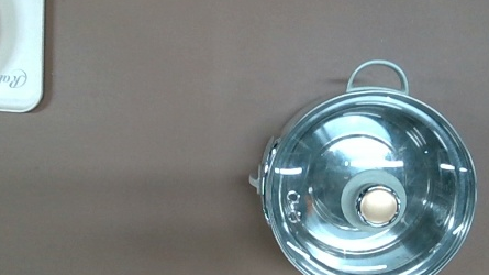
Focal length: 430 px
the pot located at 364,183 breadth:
24.2 cm.
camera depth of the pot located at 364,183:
44.7 cm.
